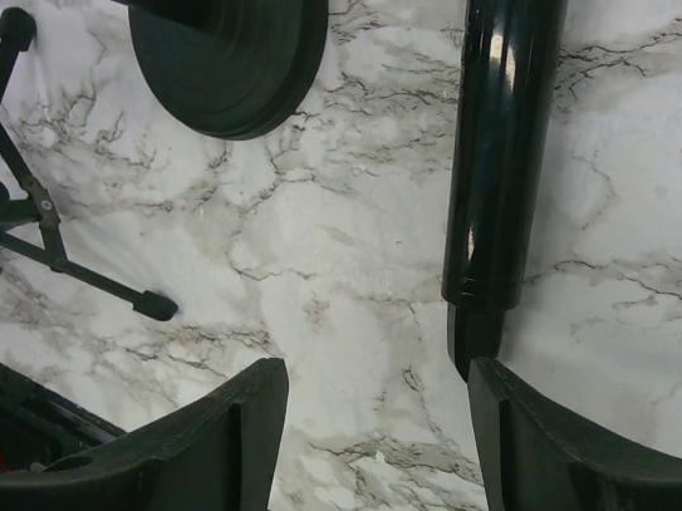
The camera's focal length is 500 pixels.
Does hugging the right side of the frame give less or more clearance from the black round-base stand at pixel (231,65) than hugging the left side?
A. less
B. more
B
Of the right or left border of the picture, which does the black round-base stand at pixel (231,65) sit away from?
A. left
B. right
B
